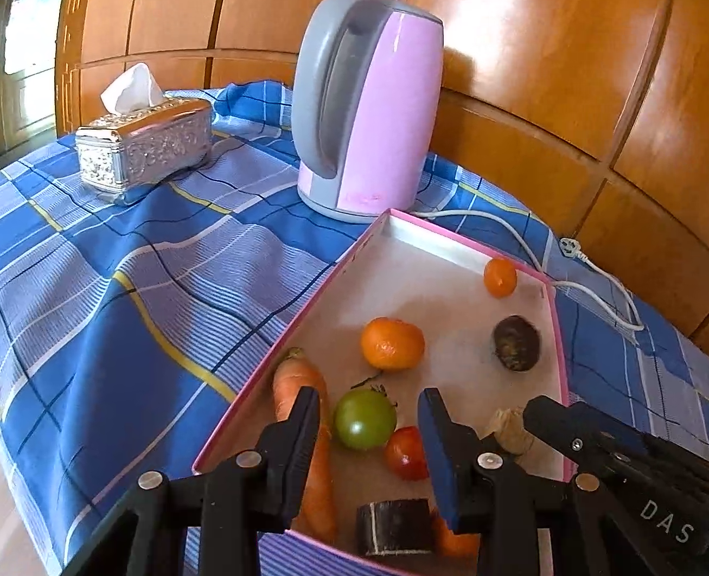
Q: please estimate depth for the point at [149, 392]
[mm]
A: 163
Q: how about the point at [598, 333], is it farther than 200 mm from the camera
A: Yes
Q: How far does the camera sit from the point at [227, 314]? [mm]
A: 220
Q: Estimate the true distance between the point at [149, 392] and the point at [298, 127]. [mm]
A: 228
